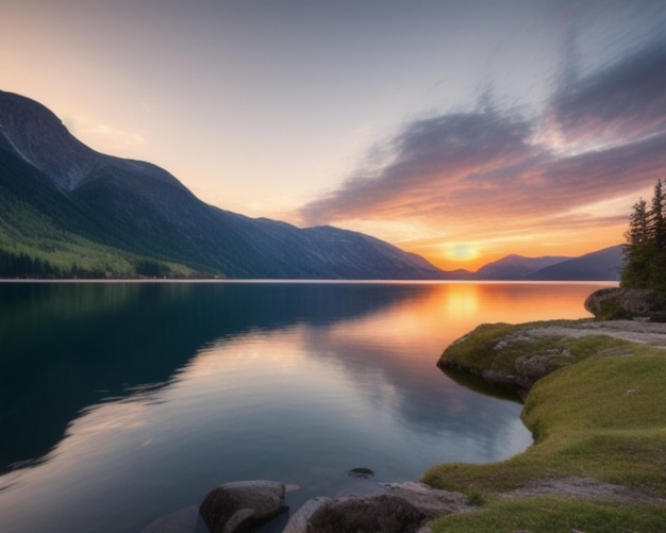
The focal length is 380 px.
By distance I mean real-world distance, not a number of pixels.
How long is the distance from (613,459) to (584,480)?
2.83 metres

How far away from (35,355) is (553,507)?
66839 mm

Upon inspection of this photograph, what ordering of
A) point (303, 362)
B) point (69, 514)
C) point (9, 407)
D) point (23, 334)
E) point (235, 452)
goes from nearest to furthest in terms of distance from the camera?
point (69, 514) → point (235, 452) → point (9, 407) → point (303, 362) → point (23, 334)

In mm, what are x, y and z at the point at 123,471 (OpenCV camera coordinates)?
(-13320, 13083, 23953)

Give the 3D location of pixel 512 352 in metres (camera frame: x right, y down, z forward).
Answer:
(22.76, 10.94, 47.72)

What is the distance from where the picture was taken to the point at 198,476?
23.5 meters

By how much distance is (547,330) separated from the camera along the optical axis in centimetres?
5347

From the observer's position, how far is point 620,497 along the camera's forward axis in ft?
48.2

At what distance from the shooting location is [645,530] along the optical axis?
1234 cm

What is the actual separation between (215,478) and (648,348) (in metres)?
39.6

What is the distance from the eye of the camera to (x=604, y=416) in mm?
25078

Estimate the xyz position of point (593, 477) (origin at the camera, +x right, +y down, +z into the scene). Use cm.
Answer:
(1163, 942, 1681)

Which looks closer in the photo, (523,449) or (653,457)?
(653,457)

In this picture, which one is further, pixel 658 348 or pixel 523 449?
pixel 658 348

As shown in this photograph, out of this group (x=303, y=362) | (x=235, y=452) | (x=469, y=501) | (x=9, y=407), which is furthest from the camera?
(x=303, y=362)

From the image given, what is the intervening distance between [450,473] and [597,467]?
6.85 meters

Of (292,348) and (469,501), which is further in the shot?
(292,348)

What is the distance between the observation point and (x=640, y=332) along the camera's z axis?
47906mm

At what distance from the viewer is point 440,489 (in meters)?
18.0

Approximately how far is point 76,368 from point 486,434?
5053cm

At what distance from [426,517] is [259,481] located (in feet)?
32.7

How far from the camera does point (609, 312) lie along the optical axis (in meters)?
66.8

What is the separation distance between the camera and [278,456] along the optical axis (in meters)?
26.1
